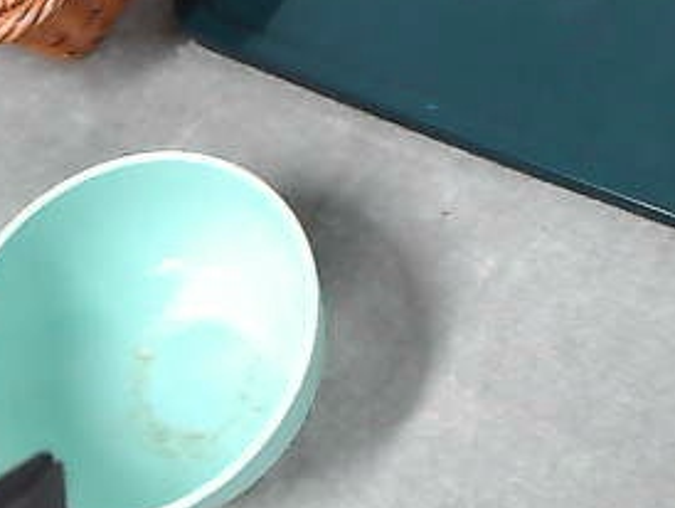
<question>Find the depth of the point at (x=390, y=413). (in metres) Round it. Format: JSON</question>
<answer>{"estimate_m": 0.36}</answer>
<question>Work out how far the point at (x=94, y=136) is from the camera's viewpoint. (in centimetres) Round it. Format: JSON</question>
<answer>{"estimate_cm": 44}</answer>
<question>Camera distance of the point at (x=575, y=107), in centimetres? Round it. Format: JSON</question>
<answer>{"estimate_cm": 39}</answer>
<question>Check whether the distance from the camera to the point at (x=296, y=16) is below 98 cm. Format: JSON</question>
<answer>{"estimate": true}</answer>
